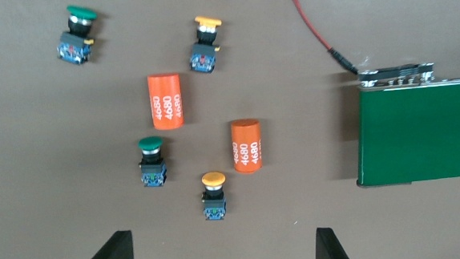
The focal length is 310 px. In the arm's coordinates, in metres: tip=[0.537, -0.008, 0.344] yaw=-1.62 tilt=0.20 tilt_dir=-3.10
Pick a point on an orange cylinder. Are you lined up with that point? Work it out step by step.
Orange cylinder: at (164, 85)
Where the gripper would land: (235, 94)
Offset right in the image ≈ -0.102 m
Offset up in the image ≈ 0.025 m
Image right, in the arm's axes = (cos(yaw), sin(yaw)) = (cos(-1.62), sin(-1.62)) = (-0.049, -0.999)
Image up, in the arm's axes = (-sin(yaw), cos(yaw)) = (0.999, -0.049)
Move = offset right × image right + offset up × image up = -0.102 × (-0.049, -0.999) + 0.025 × (0.999, -0.049) = (0.030, 0.101) m
New position = tip + move = (0.537, -0.008) + (0.030, 0.101) = (0.567, 0.093) m
Distance to move = √(0.030² + 0.101²) = 0.105 m
Lined up (within 0.02 m)? 0.105 ≥ 0.02, so no
